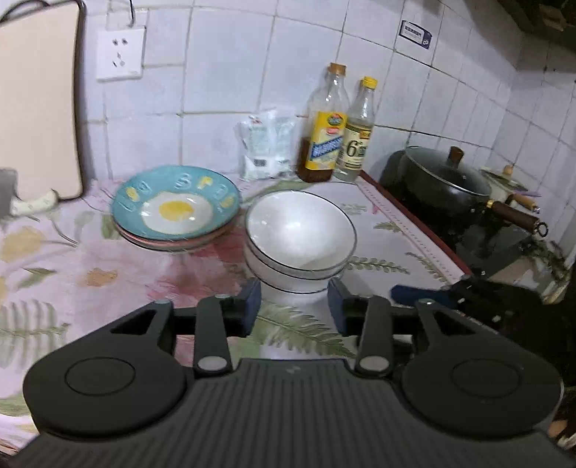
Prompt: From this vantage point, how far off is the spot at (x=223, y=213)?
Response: 40.1cm

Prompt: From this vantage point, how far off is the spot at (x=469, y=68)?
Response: 61.9cm

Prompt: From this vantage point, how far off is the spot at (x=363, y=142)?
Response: 57.6cm

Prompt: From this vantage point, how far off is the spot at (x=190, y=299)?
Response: 30.6cm

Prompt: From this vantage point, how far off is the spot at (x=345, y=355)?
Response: 28.0cm

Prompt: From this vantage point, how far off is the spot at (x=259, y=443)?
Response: 3.9cm

